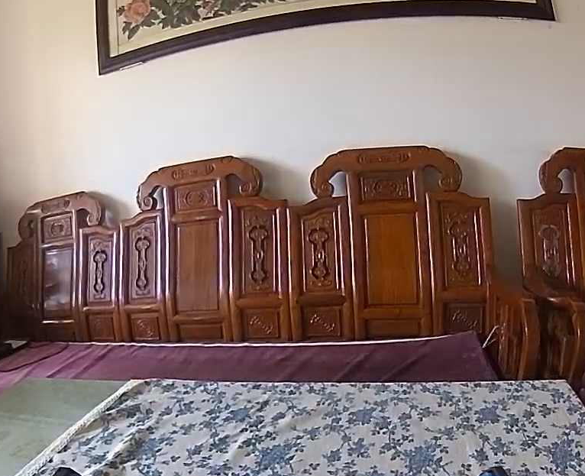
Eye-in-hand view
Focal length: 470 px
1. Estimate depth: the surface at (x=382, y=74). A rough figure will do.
I'd say 1.61 m.
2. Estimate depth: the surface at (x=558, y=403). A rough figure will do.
I'd say 0.74 m.
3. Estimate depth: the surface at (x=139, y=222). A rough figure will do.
I'd say 1.84 m.
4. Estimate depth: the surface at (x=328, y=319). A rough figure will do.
I'd say 1.59 m.
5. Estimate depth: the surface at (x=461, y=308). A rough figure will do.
I'd say 1.49 m.
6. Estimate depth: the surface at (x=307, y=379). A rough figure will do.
I'd say 1.23 m.
